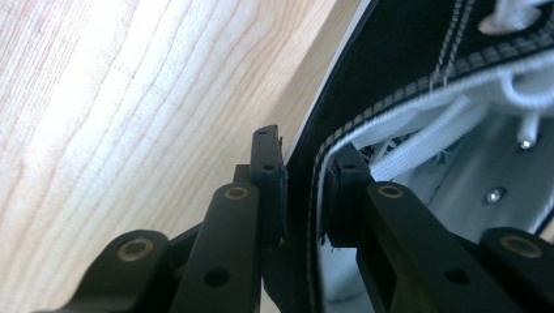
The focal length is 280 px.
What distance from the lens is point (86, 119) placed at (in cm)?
14.3

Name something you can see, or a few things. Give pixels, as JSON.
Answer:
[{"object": "sneaker", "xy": [418, 98]}]

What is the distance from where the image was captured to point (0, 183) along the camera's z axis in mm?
149

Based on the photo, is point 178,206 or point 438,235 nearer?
point 438,235

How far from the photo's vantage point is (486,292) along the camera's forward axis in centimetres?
4.8

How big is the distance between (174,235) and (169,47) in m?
0.097

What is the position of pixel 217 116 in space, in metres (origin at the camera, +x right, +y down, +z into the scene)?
(-0.030, -0.020, 0.143)

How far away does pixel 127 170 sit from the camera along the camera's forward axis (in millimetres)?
148

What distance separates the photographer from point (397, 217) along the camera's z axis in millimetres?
67

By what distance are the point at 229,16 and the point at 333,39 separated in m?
0.051

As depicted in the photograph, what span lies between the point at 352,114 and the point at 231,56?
2.75 inches

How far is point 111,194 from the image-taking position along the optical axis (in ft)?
0.492

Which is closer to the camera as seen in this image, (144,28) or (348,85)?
(348,85)

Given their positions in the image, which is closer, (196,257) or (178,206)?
(196,257)

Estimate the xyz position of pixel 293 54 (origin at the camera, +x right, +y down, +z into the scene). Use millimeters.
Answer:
(8, -50, 138)

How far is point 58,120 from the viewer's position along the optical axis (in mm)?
143

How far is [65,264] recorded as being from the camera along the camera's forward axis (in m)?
0.157

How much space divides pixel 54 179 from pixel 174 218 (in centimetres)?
6.6
